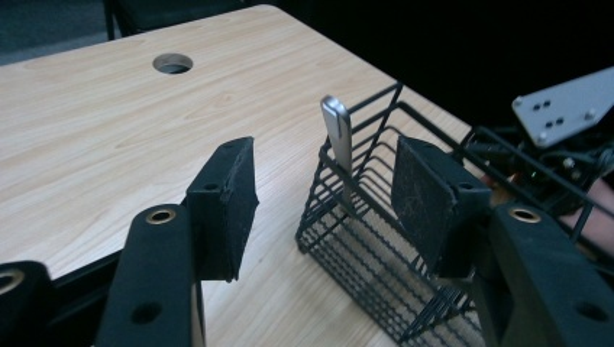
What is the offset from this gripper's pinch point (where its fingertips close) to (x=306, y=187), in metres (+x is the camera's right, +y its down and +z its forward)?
(-0.006, 0.018, 0.209)

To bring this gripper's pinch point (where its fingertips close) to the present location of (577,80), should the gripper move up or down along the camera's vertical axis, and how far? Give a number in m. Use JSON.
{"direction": "up", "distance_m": 0.067}

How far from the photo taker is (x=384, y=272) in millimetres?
266

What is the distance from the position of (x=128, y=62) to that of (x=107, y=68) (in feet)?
0.081

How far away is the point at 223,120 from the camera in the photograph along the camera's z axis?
0.357m

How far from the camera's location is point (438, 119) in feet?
1.425

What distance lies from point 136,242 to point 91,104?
34.8 centimetres

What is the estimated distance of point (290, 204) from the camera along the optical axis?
11.83 inches

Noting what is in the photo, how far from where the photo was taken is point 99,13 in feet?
5.427

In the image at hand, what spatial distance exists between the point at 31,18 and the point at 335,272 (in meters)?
2.051

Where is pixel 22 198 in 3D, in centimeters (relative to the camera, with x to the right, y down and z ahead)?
(-23.4, 2.1, 25.7)

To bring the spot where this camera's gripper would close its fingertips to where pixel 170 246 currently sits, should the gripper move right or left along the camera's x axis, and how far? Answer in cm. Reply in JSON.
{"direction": "left", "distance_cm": 3.3}

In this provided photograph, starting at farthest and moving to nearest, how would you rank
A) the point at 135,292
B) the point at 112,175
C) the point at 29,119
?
the point at 29,119 > the point at 112,175 > the point at 135,292

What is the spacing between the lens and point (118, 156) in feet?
0.983

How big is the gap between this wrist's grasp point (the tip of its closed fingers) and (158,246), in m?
0.060

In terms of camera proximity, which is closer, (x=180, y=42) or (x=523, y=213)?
(x=523, y=213)

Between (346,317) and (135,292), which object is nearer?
(135,292)

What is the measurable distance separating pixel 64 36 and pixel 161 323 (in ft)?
6.374

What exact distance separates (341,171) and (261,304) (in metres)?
0.134

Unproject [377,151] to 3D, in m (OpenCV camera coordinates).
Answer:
(0.083, -0.027, 0.374)

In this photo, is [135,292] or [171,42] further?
[171,42]

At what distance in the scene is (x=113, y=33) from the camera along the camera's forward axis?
1045mm

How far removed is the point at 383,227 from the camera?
313 mm

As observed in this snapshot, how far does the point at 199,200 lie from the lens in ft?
0.259

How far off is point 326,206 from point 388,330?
10.7 centimetres

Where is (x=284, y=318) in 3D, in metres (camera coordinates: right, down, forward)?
(-0.017, 0.108, 0.233)

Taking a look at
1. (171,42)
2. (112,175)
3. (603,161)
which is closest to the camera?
(603,161)
